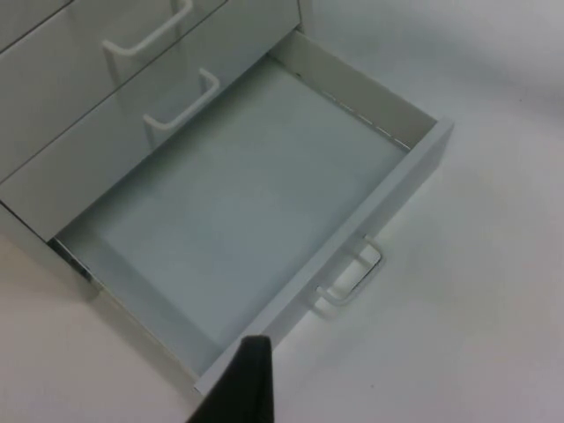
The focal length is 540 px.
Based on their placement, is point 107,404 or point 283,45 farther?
point 283,45

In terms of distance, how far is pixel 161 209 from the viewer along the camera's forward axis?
1.784 ft

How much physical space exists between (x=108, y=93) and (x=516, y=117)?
39.9cm

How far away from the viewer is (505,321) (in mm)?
453

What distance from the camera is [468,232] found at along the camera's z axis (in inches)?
19.65

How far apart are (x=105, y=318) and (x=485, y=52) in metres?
0.491

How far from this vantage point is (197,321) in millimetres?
489

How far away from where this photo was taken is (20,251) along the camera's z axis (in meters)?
0.557

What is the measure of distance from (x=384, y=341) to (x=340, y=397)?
0.195ft

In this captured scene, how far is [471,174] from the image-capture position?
1.738 feet

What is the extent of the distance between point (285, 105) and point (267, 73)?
46 mm

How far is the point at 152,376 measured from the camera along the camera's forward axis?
1.540 feet

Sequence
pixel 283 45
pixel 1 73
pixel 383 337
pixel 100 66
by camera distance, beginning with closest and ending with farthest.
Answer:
pixel 1 73 → pixel 100 66 → pixel 383 337 → pixel 283 45

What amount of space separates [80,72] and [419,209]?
317mm

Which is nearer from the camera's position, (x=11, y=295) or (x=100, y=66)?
(x=100, y=66)

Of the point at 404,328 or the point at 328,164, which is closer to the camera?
the point at 404,328

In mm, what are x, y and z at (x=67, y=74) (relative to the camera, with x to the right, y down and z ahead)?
(-148, -100, 369)

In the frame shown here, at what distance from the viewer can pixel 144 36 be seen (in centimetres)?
40.0

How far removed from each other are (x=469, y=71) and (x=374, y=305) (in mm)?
295

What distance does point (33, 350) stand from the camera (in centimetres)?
49.8

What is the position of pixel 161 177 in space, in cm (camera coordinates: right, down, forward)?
(-12.7, -4.5, 55.8)

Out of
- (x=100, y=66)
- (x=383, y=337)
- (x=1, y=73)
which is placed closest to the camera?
(x=1, y=73)

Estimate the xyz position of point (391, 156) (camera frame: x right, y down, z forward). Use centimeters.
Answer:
(10.9, -6.6, 55.4)
